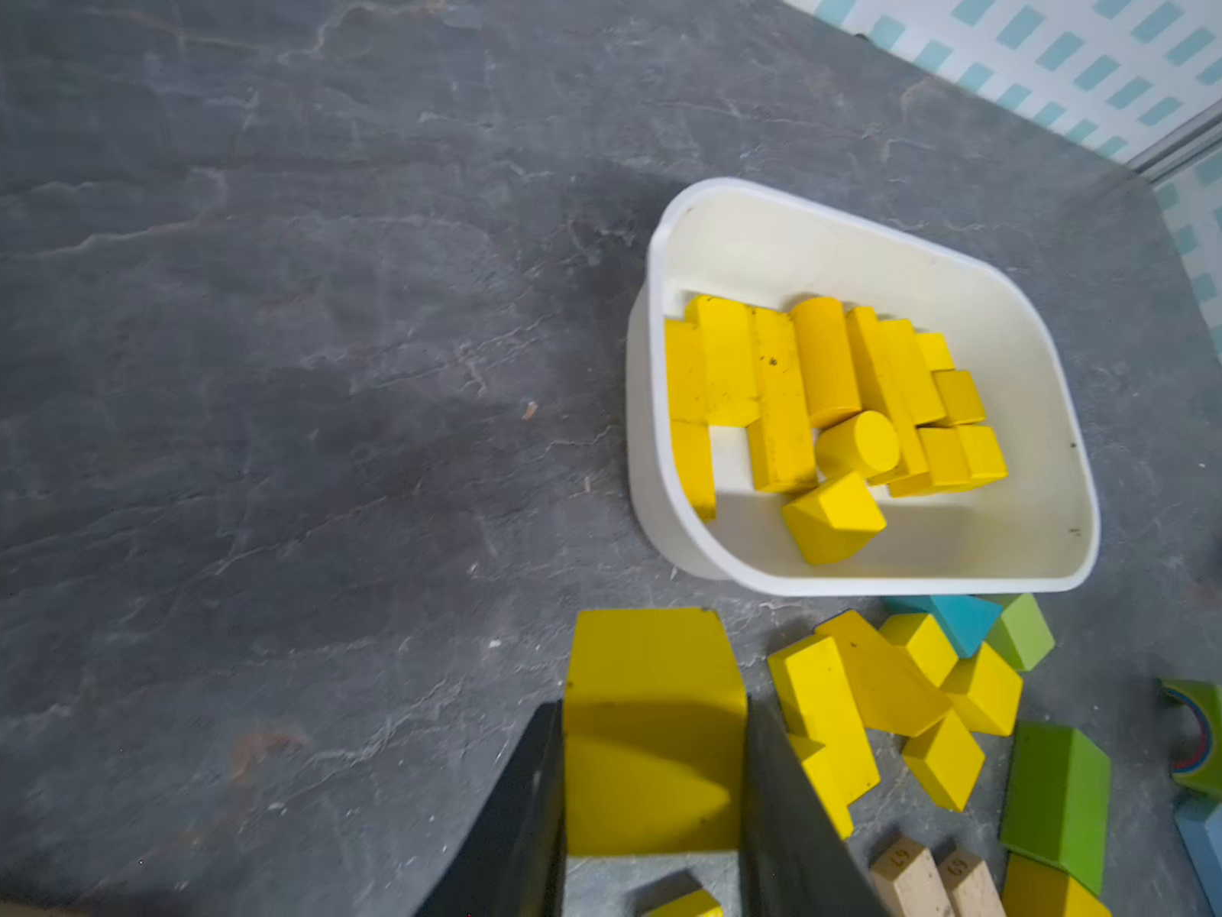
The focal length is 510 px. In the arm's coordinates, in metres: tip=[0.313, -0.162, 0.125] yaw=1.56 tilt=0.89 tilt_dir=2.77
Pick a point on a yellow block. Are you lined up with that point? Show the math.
Yellow block: at (652, 690)
Spot straight below the gripper: (649, 735)
Error right in the picture: about -0.006 m
Error up in the picture: about 0.008 m
Picture right, in the arm's axes = (cos(yaw), sin(yaw)) = (cos(1.56), sin(1.56)) = (0.011, 1.000)
Picture up, in the arm's axes = (-sin(yaw), cos(yaw)) = (-1.000, 0.011)
Move = error right * picture right + error up * picture up = -0.006 * (0.011, 1.000) + 0.008 * (-1.000, 0.011) = (-0.008, -0.006) m
Target = tip + move = (0.313, -0.162) + (-0.008, -0.006) = (0.305, -0.168) m
Length of the move = sqrt((-0.008)^2 + (-0.006)^2) = 0.010 m
Lined up (within 0.02 m)? 0.010 < 0.02, so yes
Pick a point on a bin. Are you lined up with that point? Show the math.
Bin: at (862, 231)
Spot straight below the gripper: (649, 735)
Error right in the picture: about 0.131 m
Error up in the picture: about 0.188 m
Picture right, in the arm's axes = (cos(yaw), sin(yaw)) = (cos(1.56), sin(1.56)) = (0.011, 1.000)
Picture up, in the arm's axes = (-sin(yaw), cos(yaw)) = (-1.000, 0.011)
Move = error right * picture right + error up * picture up = 0.131 * (0.011, 1.000) + 0.188 * (-1.000, 0.011) = (-0.187, 0.133) m
Target = tip + move = (0.313, -0.162) + (-0.187, 0.133) = (0.126, -0.029) m
Length of the move = sqrt((-0.187)^2 + 0.133^2) = 0.229 m
Lined up (within 0.02 m)? 0.229 >= 0.02, so no
